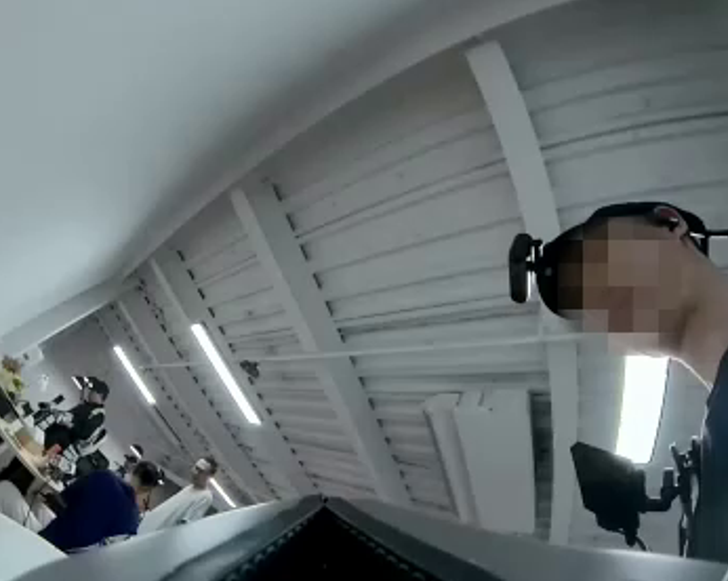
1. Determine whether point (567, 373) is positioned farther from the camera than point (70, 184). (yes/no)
Yes
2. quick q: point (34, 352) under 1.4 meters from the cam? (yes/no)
No
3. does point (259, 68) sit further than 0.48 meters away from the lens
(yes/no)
Yes
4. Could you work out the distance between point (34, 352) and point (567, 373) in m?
5.86 meters
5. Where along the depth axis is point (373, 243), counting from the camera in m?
2.22 meters
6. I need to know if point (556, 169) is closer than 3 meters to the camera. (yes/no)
Yes
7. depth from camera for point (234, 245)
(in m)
2.84 meters
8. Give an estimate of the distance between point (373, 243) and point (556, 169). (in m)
1.19 meters
